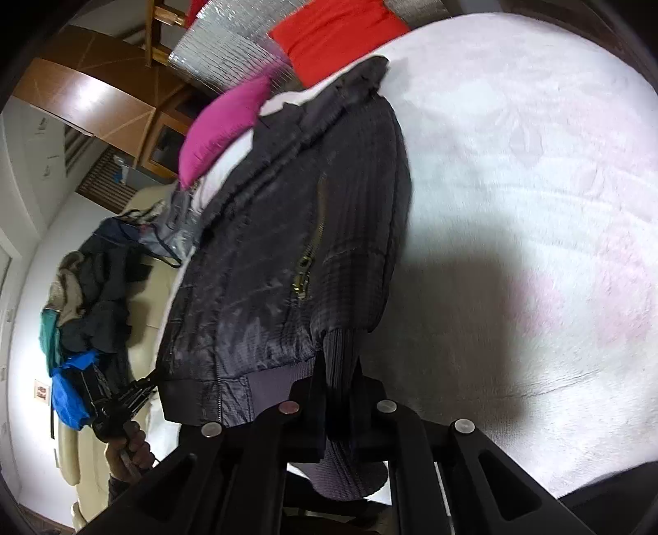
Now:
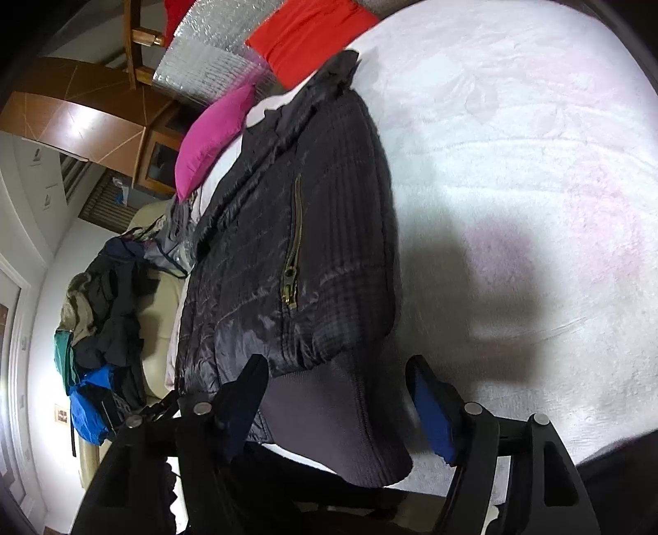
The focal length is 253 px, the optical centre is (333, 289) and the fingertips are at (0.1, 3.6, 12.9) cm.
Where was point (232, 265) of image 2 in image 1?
[244, 255]
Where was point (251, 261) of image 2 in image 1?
[266, 252]
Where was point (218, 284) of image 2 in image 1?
[225, 273]
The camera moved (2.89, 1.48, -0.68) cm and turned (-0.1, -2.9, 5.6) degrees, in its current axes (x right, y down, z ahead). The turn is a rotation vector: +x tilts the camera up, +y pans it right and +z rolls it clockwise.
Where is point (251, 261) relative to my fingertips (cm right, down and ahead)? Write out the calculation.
Same point in image 1: (266, 252)
Lens distortion: too large to triangulate
Depth ≈ 24.2 cm
Right of the camera ≈ -8.2 cm
Down from the camera ≈ -2.8 cm
From the fingertips = (right, down, depth) − fingertips = (-8.2, -2.8, 24.2) − (0.1, 3.6, 12.9) = (-8.3, -6.4, 11.3) cm
Is that point where the fingertips would close? no
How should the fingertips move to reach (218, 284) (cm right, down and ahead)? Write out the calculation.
Same point in image 1: (225, 273)
Lens distortion: too large to triangulate
Depth ≈ 33.4 cm
Right of the camera ≈ -16.4 cm
Down from the camera ≈ -0.6 cm
From the fingertips = (right, down, depth) − fingertips = (-16.4, -0.6, 33.4) − (0.1, 3.6, 12.9) = (-16.5, -4.2, 20.5) cm
Is that point where the fingertips would close? no
